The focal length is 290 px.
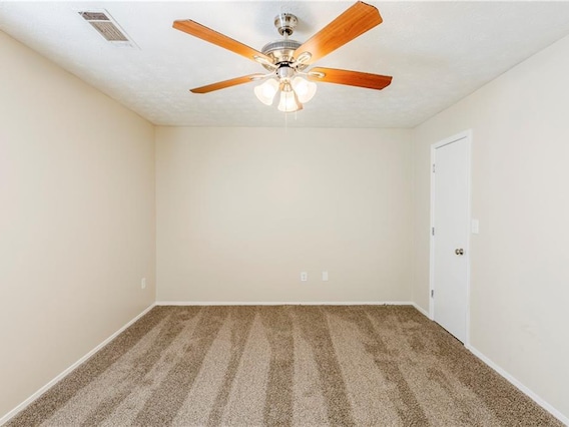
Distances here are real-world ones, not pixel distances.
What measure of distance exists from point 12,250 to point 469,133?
12.2 ft

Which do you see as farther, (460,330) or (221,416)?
(460,330)

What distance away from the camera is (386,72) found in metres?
2.26

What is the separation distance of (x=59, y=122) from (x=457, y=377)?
3674 mm

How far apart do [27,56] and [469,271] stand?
12.8 ft

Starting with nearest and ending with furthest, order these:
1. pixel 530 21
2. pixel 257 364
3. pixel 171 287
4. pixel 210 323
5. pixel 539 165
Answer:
pixel 530 21
pixel 539 165
pixel 257 364
pixel 210 323
pixel 171 287

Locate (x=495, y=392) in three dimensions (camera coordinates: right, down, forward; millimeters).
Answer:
(1524, 1292, 2081)

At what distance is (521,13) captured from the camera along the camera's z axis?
156 cm

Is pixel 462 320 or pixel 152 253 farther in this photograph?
pixel 152 253

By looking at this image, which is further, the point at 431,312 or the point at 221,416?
the point at 431,312

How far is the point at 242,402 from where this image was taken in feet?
6.60

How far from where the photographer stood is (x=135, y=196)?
3427 mm

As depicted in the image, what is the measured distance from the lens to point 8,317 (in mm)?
1860

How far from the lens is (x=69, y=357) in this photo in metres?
2.39

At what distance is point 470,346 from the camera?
270cm

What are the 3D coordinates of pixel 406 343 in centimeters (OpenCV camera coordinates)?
(120, 127, 284)

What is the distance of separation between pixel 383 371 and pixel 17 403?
8.51ft

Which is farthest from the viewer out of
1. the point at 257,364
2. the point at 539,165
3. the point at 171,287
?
the point at 171,287

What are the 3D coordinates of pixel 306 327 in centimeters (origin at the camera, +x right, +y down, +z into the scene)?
(24, 126, 323)

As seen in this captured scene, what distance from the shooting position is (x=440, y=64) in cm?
213

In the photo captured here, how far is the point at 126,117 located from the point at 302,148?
83.0 inches

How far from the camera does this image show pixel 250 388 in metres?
2.16

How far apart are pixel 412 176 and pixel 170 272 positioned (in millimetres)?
3538
